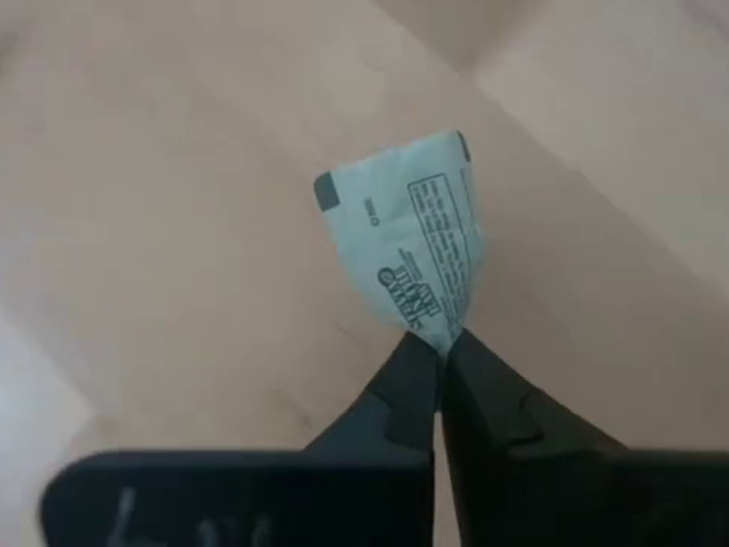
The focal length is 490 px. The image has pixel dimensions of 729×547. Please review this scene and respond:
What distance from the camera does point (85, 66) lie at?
0.165 m

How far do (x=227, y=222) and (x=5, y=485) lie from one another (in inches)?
4.72

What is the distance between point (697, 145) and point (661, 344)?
0.049 m

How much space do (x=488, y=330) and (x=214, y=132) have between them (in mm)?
100

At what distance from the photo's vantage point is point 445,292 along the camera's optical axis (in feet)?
0.301

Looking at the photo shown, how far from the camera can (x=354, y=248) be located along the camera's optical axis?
0.092 m

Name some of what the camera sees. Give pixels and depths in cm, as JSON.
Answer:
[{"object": "packet", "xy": [435, 327], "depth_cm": 9.2}]

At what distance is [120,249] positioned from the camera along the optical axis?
0.160 metres

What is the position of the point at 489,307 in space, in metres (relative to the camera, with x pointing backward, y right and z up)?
(-0.128, 0.033, -0.009)

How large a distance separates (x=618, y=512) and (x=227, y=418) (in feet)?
0.426

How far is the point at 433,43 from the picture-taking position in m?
0.134

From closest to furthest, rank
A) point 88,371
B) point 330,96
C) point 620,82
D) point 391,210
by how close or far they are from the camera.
point 391,210 → point 620,82 → point 330,96 → point 88,371

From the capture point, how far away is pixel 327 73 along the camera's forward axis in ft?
0.465

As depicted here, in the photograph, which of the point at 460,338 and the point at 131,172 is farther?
the point at 131,172

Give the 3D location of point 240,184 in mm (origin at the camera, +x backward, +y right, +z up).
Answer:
(-148, -37, 26)

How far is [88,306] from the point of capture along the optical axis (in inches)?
6.40

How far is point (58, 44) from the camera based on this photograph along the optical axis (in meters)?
0.168

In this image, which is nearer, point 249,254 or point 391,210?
point 391,210
